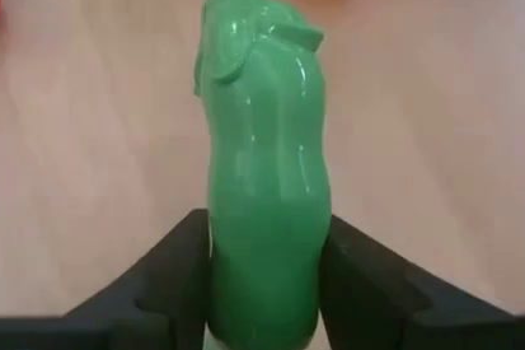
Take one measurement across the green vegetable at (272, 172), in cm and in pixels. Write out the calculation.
True span: about 2.3 cm
Edges: (208, 175), (326, 170)
Apparent span = sqrt((326 - 208)^2 + (175 - 170)^2) = 118 px
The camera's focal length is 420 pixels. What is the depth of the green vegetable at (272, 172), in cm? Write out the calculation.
Distance = focal length * true span / apparent span = 420 * 2.3 / 118 = 8.2 cm
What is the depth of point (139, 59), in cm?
21.9
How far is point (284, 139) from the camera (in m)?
0.075
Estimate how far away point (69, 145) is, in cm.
20.2
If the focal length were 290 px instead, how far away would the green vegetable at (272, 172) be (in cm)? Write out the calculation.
Distance = focal length * true span / apparent span = 290 * 2.3 / 118 = 5.7 cm
